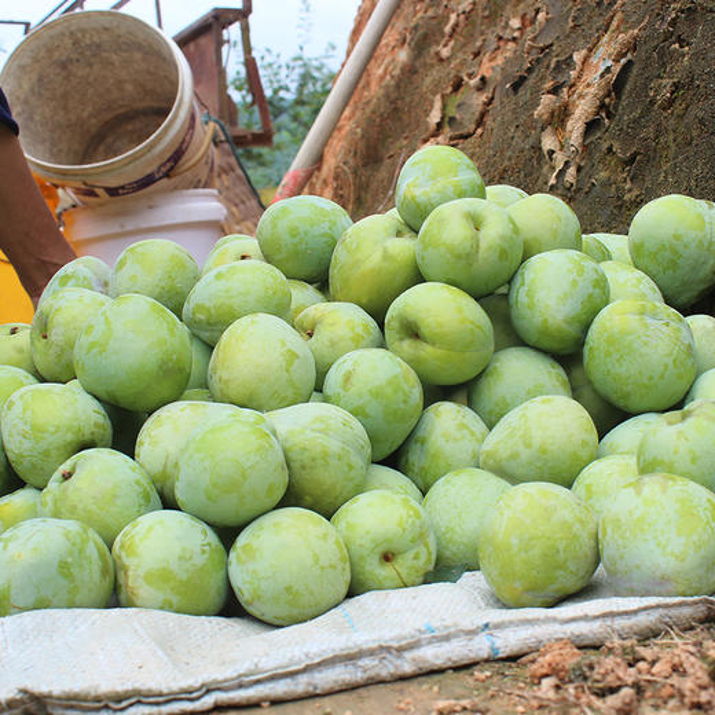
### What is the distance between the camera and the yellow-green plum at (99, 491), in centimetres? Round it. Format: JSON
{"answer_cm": 52}

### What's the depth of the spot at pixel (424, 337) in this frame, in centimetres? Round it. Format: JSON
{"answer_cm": 57}

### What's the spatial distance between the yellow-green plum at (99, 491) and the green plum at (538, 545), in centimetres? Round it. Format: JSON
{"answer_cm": 19}

